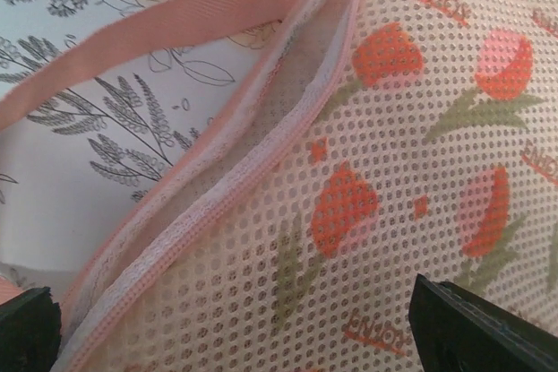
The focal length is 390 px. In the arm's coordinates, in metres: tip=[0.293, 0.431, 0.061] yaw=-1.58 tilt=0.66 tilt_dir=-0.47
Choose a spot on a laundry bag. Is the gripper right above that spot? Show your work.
Laundry bag: at (400, 155)
Spot straight below the gripper: (241, 307)
Gap right in the image: about 0.047 m
Gap up in the image: about 0.040 m
Image right, in the arm's axes = (cos(yaw), sin(yaw)) = (cos(-1.58), sin(-1.58)) = (-0.009, -1.000)
Image up, in the arm's axes = (-sin(yaw), cos(yaw)) = (1.000, -0.009)
Move = gap right * image right + gap up * image up = 0.047 * (-0.009, -1.000) + 0.040 * (1.000, -0.009) = (0.040, -0.047) m
New position = tip + move = (0.293, 0.431) + (0.040, -0.047) = (0.333, 0.384) m
Length of the move = sqrt(0.040^2 + (-0.047)^2) = 0.062 m
Lined up (within 0.02 m)? 0.062 >= 0.02, so no
